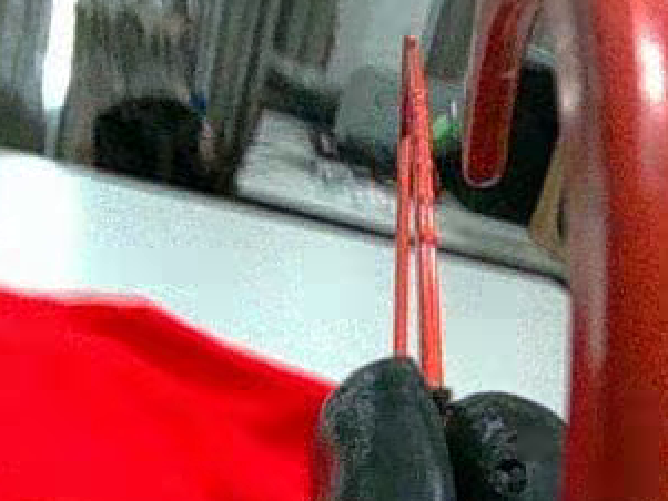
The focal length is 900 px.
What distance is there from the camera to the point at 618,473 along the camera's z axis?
0.064m

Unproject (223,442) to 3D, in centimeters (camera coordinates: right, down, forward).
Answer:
(-3.9, 6.7, 30.9)

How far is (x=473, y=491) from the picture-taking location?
0.075 m

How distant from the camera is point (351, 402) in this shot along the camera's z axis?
0.083 m

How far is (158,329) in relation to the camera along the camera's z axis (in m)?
0.375

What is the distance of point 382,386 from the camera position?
83mm

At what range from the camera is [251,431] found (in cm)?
33.2

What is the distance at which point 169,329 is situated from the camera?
0.376 meters

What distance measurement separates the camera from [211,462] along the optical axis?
29.2 cm

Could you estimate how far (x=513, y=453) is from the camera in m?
0.074

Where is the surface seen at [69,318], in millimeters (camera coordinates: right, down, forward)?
(-107, 28, 369)
